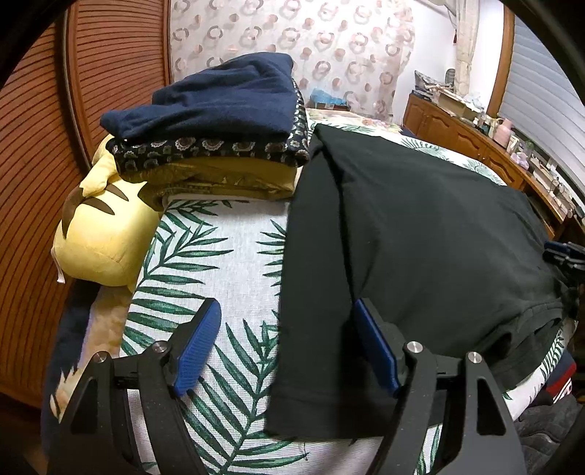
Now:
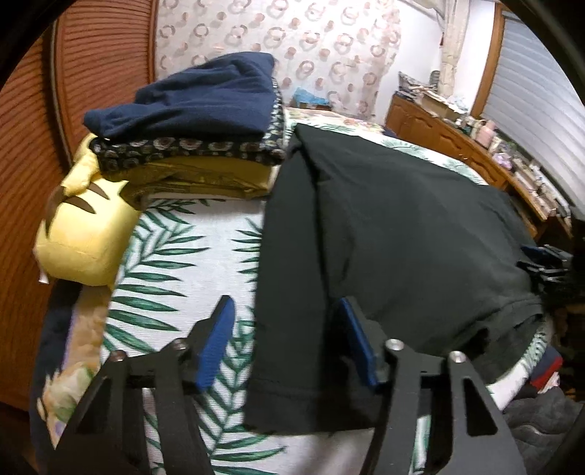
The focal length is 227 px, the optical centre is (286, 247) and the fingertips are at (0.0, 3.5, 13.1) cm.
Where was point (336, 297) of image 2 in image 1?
[356, 300]
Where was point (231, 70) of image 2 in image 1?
[250, 70]
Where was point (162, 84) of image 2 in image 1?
[179, 86]
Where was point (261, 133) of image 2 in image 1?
[285, 133]
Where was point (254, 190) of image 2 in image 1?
[278, 192]
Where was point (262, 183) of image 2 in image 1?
[286, 184]
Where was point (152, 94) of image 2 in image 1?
[170, 95]
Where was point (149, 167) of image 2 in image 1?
[170, 168]
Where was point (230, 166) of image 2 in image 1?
[253, 167]
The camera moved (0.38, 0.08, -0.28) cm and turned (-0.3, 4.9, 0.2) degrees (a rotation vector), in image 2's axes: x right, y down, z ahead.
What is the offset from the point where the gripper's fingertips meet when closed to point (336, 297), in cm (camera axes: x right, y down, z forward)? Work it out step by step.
In image 1: (356, 300)
Lens distortion: small
Without the rotation = (356, 300) rotated by (0.3, -4.9, -0.2) degrees = (335, 297)
Disparity in x = 335 - 336 = -1 px, too small to triangulate
Depth ≈ 12.9 cm
Right of the camera ≈ 3.0 cm
Down from the camera ≈ 2.9 cm
From the fingertips = (right, down, depth) - fingertips = (3.0, 2.9, 12.9) - (0.0, 3.5, 13.1) = (3.0, -0.6, -0.2) cm
Would the fingertips close on that exact spot? maybe
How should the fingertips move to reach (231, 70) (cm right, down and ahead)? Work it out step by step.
In image 1: (250, 70)
Lens distortion: too large to triangulate
Depth ≈ 19.1 cm
Right of the camera ≈ -6.2 cm
Down from the camera ≈ -19.9 cm
From the fingertips = (right, down, depth) - fingertips = (-6.2, -19.9, 19.1) - (0.0, 3.5, 13.1) = (-6.2, -23.4, 6.0) cm
Would the fingertips close on that exact spot? no
